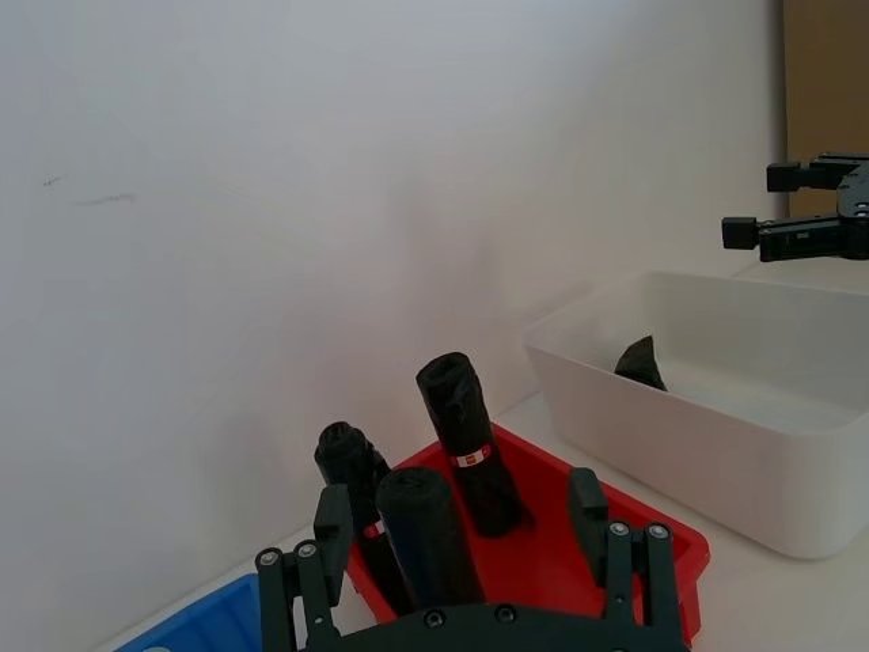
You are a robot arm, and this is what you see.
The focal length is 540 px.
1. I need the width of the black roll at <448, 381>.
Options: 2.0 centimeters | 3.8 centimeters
3.8 centimeters
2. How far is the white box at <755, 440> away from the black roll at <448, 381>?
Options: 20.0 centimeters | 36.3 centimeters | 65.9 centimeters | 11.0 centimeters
20.0 centimeters
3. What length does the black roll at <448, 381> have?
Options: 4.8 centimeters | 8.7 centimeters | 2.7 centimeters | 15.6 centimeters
15.6 centimeters
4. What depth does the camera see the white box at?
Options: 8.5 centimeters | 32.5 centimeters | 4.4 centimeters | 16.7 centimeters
32.5 centimeters
